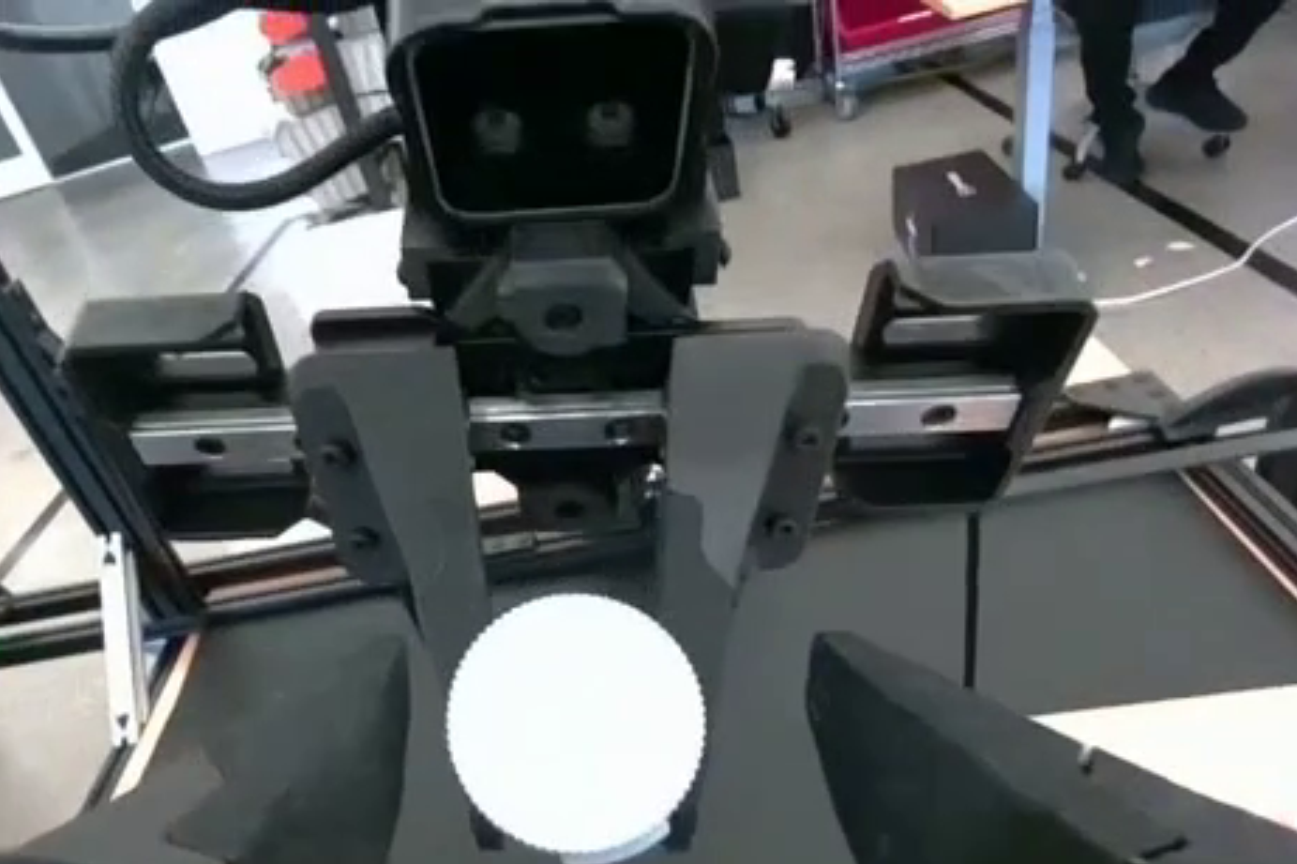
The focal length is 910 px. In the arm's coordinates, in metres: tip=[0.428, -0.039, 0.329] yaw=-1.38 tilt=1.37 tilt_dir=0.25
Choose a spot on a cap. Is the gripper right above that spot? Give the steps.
Cap: pixel (575, 724)
Where the gripper would land: (606, 665)
Offset right in the picture ≈ -0.003 m
Offset up in the picture ≈ -0.013 m
Picture right, in the arm's axes = (cos(yaw), sin(yaw)) = (cos(-1.38), sin(-1.38)) = (0.190, -0.982)
Picture up, in the arm's axes = (-sin(yaw), cos(yaw)) = (0.982, 0.190)
Move = offset right × picture right + offset up × picture up = -0.003 × (0.190, -0.982) + (-0.013) × (0.982, 0.190) = (-0.013, 0.000) m
Target = tip + move = (0.428, -0.039) + (-0.013, 0.000) = (0.415, -0.039) m
Length of the move = √((-0.013)² + 0.000²) = 0.013 m
Lined up (within 0.02 m)? 0.013 < 0.02, so yes
